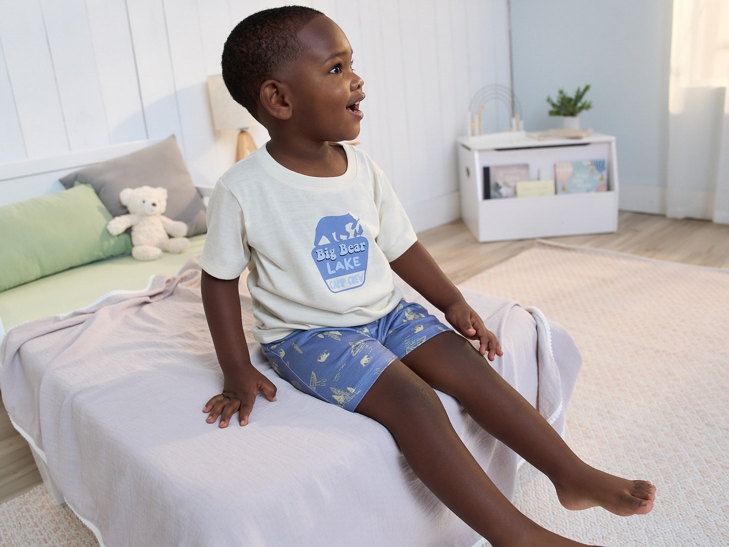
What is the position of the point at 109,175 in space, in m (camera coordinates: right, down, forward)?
(-0.79, -0.30, 1.95)

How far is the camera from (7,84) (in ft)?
6.30

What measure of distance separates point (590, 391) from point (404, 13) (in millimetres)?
2113

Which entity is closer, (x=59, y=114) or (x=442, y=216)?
(x=59, y=114)

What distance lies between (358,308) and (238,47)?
459 mm

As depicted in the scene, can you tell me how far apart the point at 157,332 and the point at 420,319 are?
1.97ft

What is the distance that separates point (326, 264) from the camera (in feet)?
3.36

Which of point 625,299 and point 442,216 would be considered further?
point 442,216

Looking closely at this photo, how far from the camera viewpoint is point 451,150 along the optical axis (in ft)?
10.9

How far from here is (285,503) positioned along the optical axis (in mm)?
792

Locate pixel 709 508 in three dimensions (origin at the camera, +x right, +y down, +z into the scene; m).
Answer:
(0.63, 0.43, 1.15)

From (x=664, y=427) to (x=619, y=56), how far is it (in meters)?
2.21

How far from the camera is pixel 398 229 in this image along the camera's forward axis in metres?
1.15

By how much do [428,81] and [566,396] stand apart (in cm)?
220

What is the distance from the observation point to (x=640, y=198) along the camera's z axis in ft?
10.2

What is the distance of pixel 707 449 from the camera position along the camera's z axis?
1.32 m

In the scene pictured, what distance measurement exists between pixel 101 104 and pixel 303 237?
4.77 feet

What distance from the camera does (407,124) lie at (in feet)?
10.1

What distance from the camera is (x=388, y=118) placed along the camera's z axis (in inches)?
118

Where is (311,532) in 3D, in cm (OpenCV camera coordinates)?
(-7, 33, 81)

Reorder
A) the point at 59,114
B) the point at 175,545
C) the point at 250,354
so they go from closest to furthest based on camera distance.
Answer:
the point at 175,545
the point at 250,354
the point at 59,114

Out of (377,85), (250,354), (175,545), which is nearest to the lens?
(175,545)

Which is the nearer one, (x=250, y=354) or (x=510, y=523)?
(x=510, y=523)
